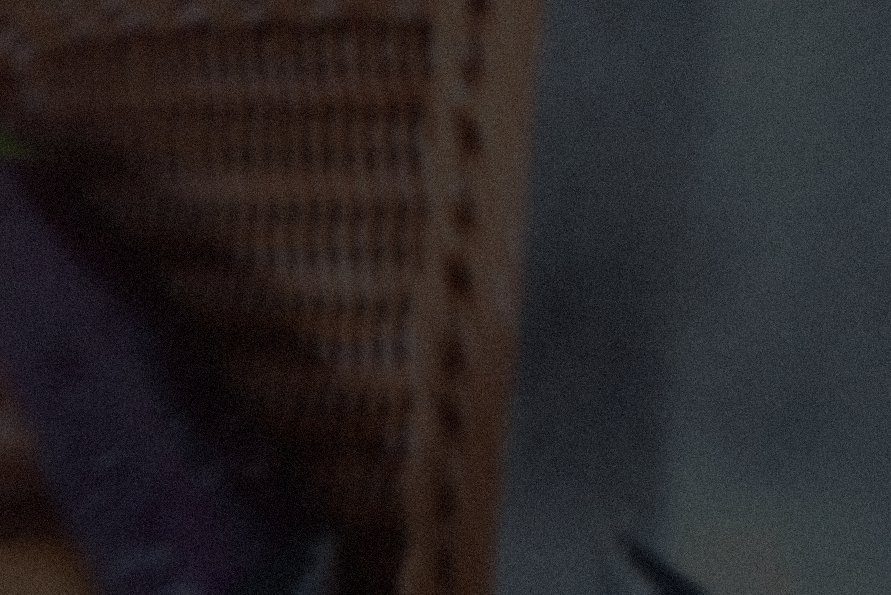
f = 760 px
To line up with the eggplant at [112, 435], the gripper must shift left.
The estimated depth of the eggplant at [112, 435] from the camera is 6 inches.
